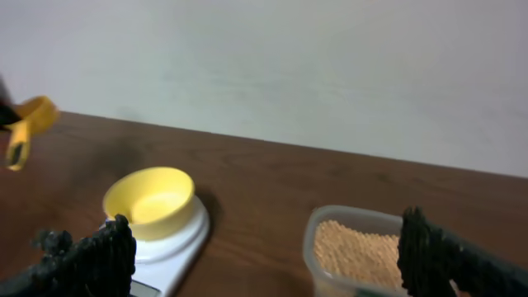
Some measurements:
How wide is the bowl at (x=149, y=196) from the gripper's point of view (cm)? Round it.
12 cm
Which is more close to camera, the bowl at (x=149, y=196) or the scale?
the scale
